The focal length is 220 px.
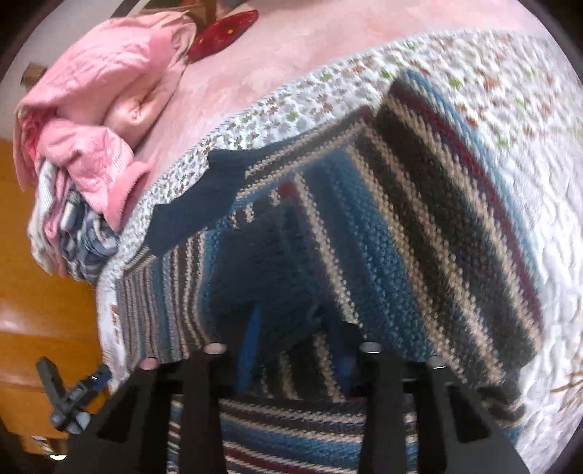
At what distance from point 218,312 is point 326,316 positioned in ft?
0.29

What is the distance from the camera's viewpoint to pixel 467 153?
0.229 ft

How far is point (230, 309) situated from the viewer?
15.6 cm

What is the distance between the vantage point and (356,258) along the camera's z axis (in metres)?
0.12

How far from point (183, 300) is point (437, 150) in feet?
0.75

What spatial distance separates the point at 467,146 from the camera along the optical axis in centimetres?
7.0

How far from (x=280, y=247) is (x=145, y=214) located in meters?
0.31

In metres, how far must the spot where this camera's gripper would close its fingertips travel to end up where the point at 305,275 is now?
0.02

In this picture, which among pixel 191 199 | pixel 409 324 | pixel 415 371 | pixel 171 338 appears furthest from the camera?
pixel 191 199

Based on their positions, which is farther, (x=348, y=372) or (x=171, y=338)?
(x=171, y=338)

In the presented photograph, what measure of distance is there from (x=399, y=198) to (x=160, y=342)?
10.54 inches

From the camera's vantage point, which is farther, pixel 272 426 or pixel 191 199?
pixel 191 199

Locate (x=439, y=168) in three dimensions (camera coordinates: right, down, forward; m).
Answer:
(0.067, -0.036, 0.081)

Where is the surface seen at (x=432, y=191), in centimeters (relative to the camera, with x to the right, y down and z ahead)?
(6.6, -2.6, 8.7)

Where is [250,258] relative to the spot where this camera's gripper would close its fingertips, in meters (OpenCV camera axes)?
(-0.031, -0.029, 0.028)

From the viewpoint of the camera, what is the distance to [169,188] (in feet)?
0.93

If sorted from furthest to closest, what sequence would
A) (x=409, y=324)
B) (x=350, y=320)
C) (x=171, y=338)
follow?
(x=171, y=338) → (x=350, y=320) → (x=409, y=324)

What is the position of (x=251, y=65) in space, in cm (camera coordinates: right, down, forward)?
(-6.3, -28.6, 25.9)

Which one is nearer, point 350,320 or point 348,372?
point 348,372

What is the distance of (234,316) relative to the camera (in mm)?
153

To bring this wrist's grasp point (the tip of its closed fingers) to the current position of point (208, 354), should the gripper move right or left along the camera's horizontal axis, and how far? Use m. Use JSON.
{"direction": "left", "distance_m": 0.033}

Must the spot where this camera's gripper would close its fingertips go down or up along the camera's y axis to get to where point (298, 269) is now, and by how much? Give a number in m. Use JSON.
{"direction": "up", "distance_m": 0.023}

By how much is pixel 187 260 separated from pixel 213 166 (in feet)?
0.32

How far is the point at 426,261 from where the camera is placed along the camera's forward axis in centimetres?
9.2

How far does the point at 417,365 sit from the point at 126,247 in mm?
477

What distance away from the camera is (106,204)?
13.09 inches

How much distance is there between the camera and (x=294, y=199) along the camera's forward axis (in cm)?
14.9
